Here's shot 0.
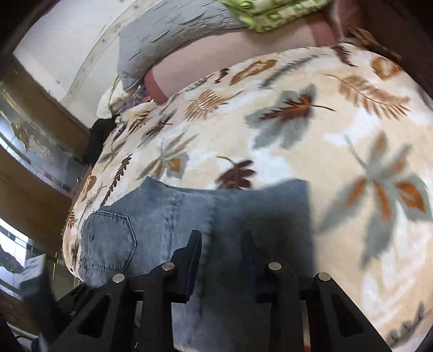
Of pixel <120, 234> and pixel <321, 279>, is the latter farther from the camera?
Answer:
no
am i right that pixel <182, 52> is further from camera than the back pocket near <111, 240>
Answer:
yes
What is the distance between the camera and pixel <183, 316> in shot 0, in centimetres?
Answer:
Roughly 13.2 cm from the viewpoint.
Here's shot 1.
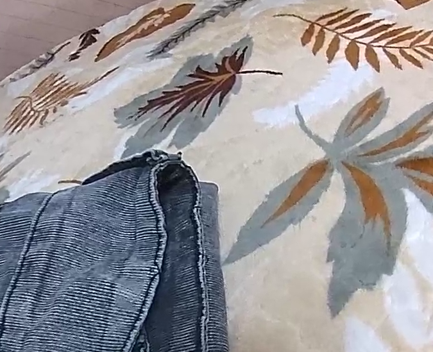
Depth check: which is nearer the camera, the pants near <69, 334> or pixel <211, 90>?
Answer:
It looks like the pants near <69, 334> is nearer.
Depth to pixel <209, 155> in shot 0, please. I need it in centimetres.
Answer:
Roughly 27.0 cm from the viewpoint.
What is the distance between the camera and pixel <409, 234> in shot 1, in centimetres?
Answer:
Approximately 17.1 cm.
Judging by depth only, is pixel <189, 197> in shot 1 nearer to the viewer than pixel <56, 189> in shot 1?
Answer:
yes
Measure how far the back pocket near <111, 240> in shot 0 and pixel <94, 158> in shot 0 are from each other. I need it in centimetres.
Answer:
Roughly 72.7 cm.
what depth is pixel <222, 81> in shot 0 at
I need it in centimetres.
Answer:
Estimated at 41.6 cm.
